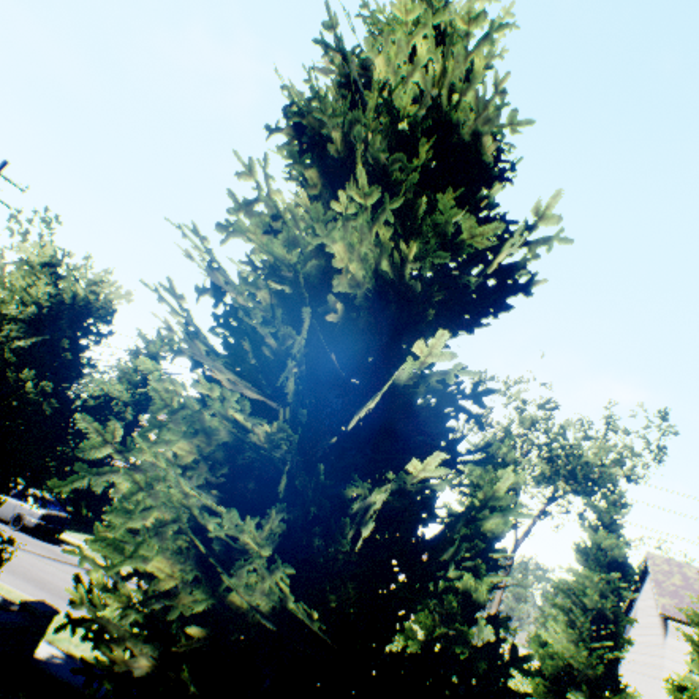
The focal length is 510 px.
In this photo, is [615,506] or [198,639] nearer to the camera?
[198,639]

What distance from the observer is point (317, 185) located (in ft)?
18.2

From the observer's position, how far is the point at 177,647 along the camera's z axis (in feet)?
13.0

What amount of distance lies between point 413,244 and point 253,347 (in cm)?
174

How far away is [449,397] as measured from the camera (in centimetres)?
524

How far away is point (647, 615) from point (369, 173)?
125ft

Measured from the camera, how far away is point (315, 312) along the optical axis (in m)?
5.13

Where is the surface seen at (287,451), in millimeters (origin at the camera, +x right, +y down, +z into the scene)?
(-499, 841, 4187)

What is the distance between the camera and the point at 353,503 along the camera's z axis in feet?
14.3

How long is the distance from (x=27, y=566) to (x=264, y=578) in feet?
53.8

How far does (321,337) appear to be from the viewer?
4564 millimetres

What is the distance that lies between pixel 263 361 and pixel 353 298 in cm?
105

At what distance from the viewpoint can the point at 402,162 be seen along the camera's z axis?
16.4ft

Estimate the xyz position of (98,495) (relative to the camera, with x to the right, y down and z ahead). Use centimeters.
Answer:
(-1448, 857, 3052)

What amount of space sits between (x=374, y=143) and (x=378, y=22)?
2.48 meters

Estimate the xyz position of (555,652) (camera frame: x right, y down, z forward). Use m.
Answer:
(8.67, 12.67, 19.93)

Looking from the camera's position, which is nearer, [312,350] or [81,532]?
[312,350]

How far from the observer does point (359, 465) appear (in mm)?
4973

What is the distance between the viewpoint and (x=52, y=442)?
8.74 meters

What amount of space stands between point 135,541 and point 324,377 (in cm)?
225

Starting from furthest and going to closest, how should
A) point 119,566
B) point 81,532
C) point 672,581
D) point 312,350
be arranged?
point 672,581, point 81,532, point 312,350, point 119,566

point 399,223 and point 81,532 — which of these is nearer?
point 399,223

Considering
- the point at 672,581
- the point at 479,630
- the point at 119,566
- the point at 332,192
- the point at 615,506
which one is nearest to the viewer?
the point at 119,566
